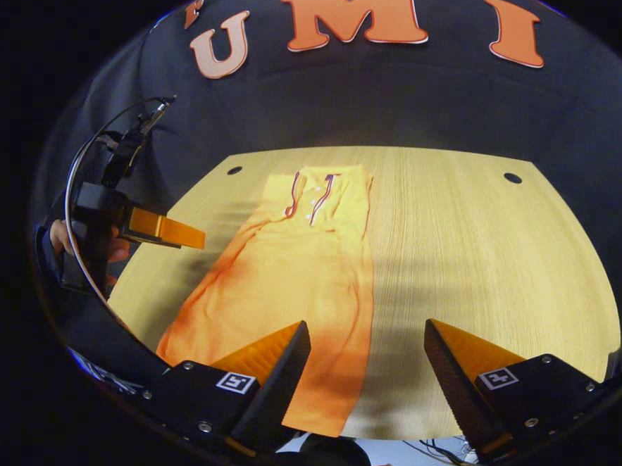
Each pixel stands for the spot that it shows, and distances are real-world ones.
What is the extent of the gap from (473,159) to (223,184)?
0.740m

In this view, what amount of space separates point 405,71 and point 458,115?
7.83 inches

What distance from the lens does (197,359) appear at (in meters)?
0.240

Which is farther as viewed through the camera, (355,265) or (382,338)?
(355,265)

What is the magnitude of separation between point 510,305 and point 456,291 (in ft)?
0.281

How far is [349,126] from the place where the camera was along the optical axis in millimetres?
597

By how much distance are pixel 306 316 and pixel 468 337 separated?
0.669 feet

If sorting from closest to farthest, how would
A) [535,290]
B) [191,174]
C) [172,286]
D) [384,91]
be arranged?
[535,290], [172,286], [384,91], [191,174]

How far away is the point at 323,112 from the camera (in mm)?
579

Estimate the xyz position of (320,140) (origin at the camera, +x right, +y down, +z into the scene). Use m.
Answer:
(0.017, -0.336, 0.675)

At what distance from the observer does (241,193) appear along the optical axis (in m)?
0.571

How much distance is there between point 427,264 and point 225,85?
2.639 feet

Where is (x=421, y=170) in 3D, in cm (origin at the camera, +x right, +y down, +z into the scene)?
(26.1, -17.5, 48.2)

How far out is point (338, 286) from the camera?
289 mm

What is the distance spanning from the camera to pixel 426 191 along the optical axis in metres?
0.414

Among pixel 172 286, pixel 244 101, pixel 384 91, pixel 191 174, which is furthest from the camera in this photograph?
pixel 191 174

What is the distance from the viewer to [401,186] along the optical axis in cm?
44.6

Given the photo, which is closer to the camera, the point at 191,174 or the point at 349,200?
the point at 349,200

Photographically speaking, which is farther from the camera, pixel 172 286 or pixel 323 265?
pixel 172 286

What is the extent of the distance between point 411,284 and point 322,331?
0.133m

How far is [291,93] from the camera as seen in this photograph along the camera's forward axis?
21.43 inches

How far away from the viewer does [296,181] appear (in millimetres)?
505

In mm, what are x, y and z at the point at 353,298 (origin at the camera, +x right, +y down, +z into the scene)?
(50, 94, 271)
